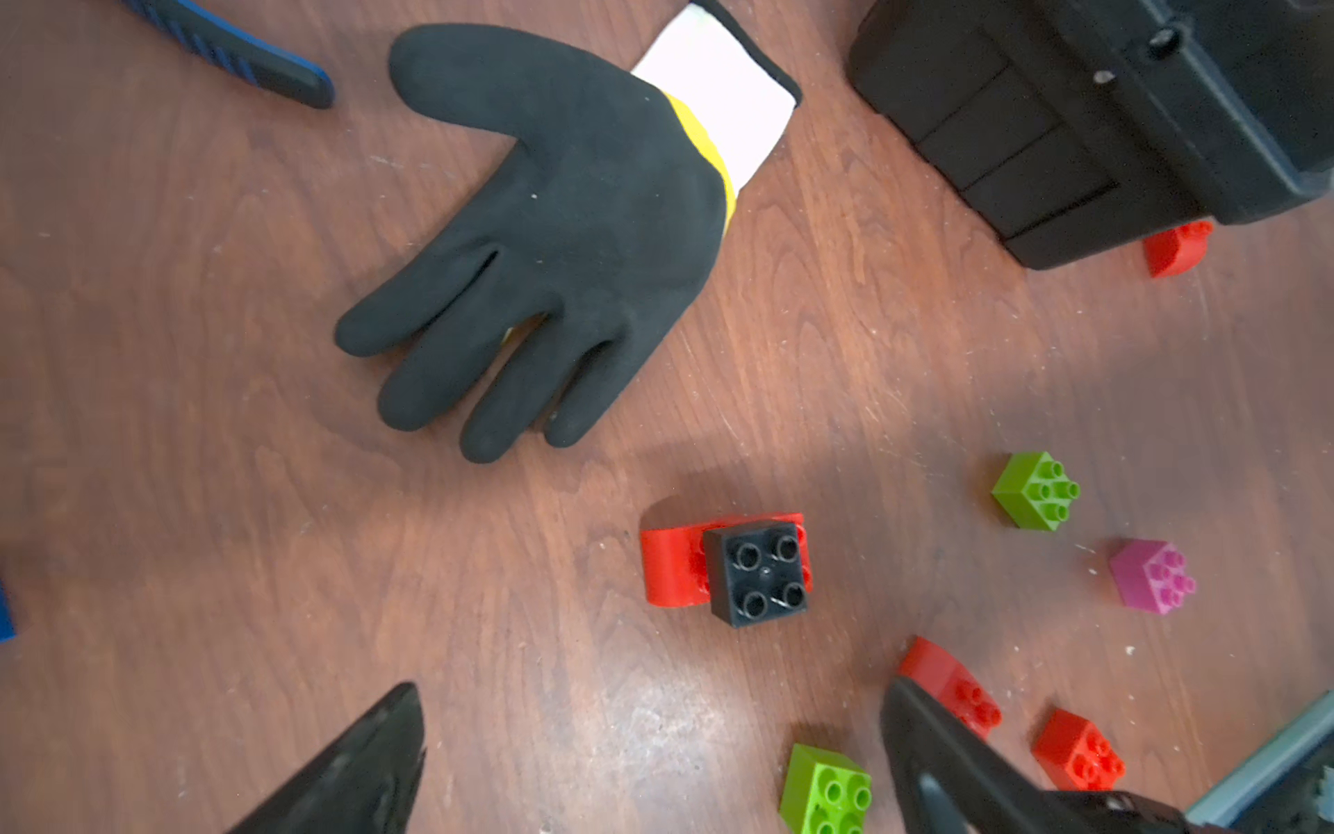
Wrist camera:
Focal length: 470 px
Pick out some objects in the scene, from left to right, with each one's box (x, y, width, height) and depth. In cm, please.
blue and black handle: [122, 0, 213, 109]; 17.4 cm
black work glove: [335, 0, 465, 462]; 21.6 cm
red toy block: [640, 513, 172, 94]; 20.5 cm
black toy block: [702, 521, 105, 107]; 17.3 cm
green toy block: [780, 744, 92, 90]; 21.5 cm
black plastic box: [848, 0, 486, 268]; 23.0 cm
green toy block: [992, 452, 88, 79]; 26.6 cm
pink toy block: [1110, 539, 86, 75]; 29.2 cm
red toy block: [1143, 220, 71, 58]; 33.3 cm

